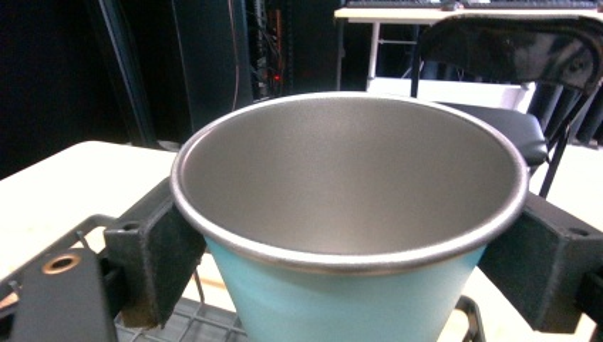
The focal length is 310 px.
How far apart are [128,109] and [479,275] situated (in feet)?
4.753

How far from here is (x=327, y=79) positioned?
1.757 metres

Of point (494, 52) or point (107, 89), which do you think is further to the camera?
point (107, 89)

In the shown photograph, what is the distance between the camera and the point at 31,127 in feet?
3.593

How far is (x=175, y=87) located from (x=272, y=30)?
83.7 cm

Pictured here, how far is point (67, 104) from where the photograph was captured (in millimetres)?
1196

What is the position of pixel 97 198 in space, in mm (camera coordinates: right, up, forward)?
(-258, -36, 389)

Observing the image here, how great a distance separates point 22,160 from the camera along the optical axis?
1085mm

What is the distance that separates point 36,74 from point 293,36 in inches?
49.55

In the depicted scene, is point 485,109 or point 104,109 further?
point 104,109

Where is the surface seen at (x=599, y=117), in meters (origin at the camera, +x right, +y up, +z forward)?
(1.621, 0.288, 1.671)

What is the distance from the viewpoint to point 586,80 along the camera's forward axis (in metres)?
0.709

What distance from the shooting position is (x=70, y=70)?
1.185 m

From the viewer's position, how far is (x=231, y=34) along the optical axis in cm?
132.3

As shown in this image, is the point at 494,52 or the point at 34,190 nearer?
the point at 34,190

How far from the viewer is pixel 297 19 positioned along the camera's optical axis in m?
1.768

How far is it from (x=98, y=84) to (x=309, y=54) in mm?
1081
